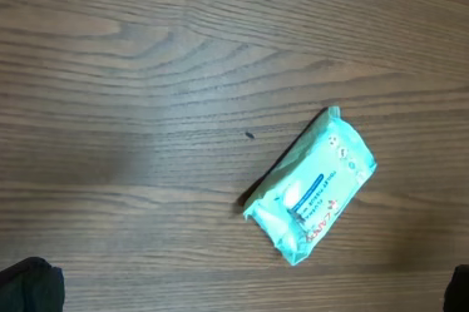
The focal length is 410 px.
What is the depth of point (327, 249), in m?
0.386
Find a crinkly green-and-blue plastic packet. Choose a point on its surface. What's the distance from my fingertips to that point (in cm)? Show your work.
Where the fingertips would meet: pixel (245, 282), depth ~ 9.5 cm
Crinkly green-and-blue plastic packet: pixel (307, 188), depth ~ 34.1 cm
Forward = object depth - fingertip depth = 34.1 - 9.5 = 24.6 cm
Right of the fingertips ~ 5.0 cm
Down from the fingertips ~ 0.8 cm
Total distance = sqrt(forward**2 + right**2 + down**2) = sqrt(24.6**2 + 5.0**2 + 0.8**2) = 25.1 cm
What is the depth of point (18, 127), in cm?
28.2
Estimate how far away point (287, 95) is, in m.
0.358
